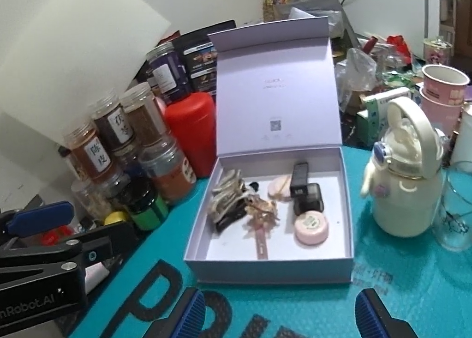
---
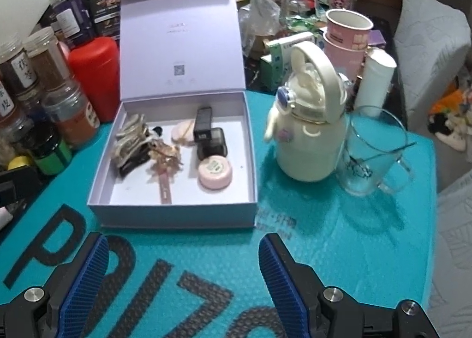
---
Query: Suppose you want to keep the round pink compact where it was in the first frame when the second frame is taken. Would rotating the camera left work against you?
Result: no
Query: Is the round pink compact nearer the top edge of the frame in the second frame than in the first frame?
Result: yes
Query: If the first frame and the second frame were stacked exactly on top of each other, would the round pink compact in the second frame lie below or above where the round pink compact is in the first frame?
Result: above
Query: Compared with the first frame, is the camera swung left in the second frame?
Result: no
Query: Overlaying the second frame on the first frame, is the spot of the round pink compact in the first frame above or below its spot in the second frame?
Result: below
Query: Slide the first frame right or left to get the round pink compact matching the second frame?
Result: left
